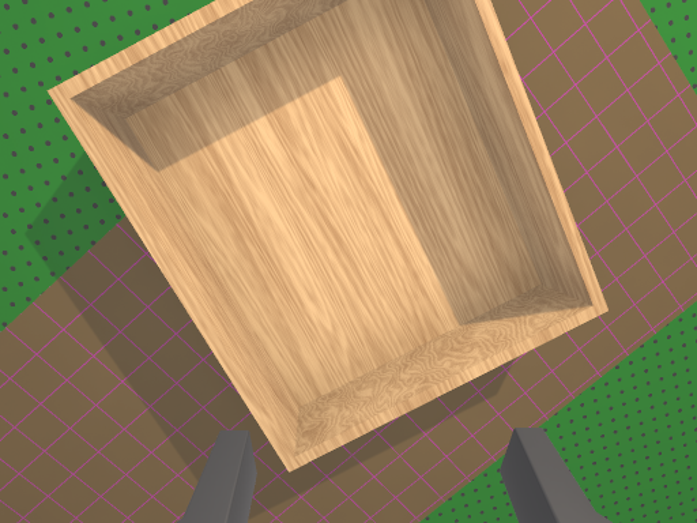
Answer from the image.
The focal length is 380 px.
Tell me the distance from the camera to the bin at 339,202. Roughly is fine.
230 millimeters

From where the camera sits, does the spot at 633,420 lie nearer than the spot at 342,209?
no

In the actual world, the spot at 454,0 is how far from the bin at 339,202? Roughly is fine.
116 millimeters

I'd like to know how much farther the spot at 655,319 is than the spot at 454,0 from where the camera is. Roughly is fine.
77 millimeters

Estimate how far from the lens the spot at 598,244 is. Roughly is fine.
250 millimeters

